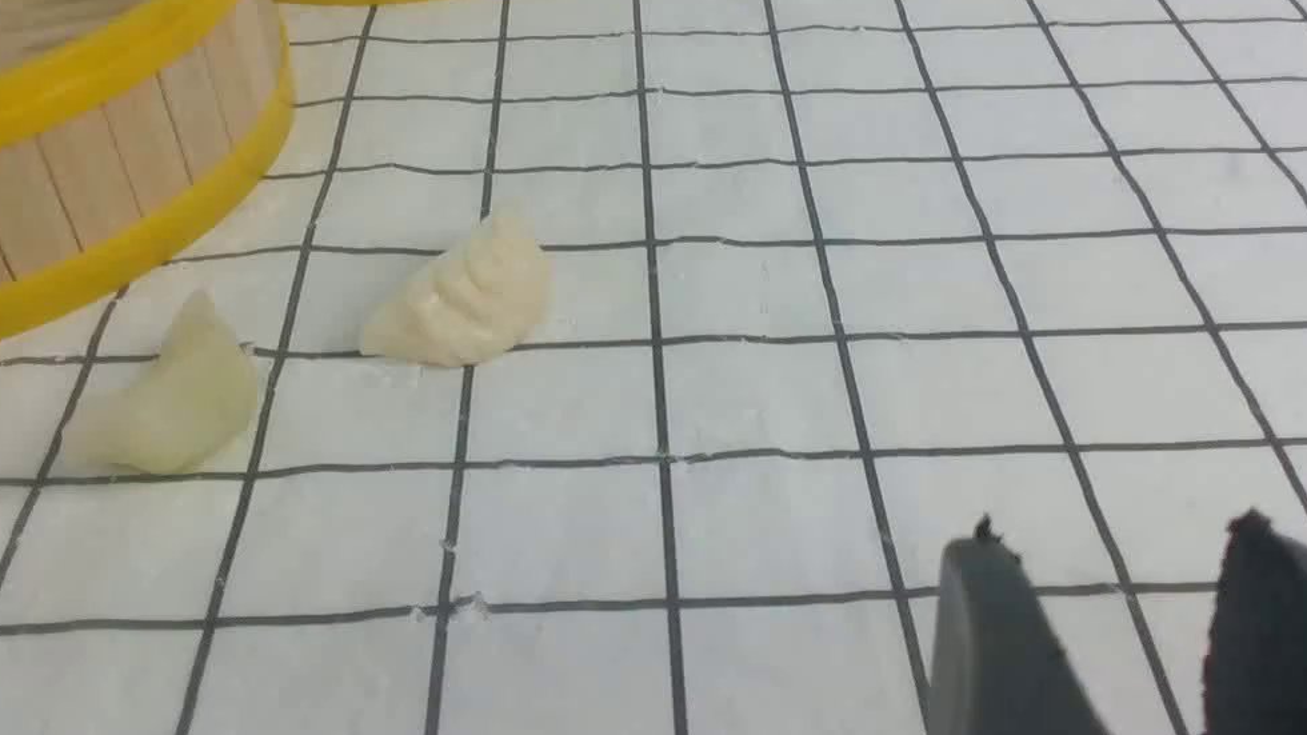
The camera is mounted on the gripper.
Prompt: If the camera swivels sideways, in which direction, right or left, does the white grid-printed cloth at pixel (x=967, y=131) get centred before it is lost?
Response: Right

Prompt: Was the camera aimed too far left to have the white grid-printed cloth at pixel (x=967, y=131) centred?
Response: Yes

